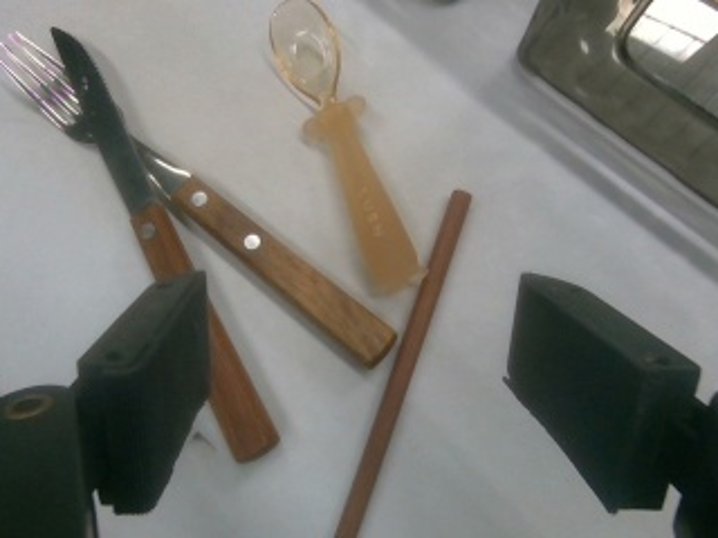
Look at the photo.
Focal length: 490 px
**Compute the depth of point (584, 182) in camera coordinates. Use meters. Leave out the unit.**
0.198

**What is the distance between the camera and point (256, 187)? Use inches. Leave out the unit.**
7.6

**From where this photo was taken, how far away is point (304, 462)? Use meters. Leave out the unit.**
0.162

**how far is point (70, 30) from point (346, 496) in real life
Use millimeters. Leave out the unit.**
235

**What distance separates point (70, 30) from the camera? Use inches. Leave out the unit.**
8.5

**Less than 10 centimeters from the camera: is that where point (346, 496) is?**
Nope

